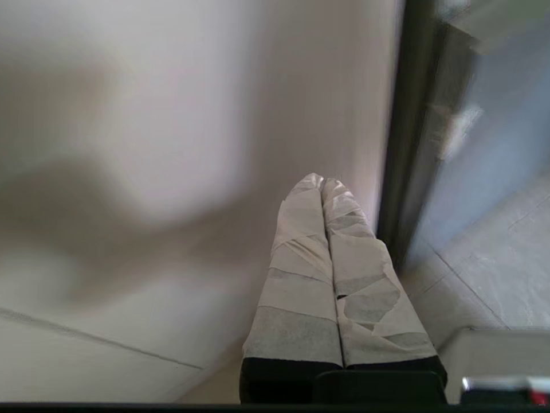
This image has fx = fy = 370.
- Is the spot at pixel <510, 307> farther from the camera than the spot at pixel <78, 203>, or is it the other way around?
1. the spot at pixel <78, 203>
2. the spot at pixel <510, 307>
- 2. the spot at pixel <510, 307>
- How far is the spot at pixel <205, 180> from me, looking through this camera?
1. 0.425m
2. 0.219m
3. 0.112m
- 1. 0.425m
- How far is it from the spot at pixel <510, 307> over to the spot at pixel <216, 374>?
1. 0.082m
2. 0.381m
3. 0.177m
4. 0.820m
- 4. 0.820m
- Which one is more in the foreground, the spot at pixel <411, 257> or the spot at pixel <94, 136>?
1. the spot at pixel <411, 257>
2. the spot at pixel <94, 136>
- 2. the spot at pixel <94, 136>
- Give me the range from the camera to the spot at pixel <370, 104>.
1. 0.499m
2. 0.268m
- 1. 0.499m
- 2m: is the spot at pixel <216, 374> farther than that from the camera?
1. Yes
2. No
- 2. No
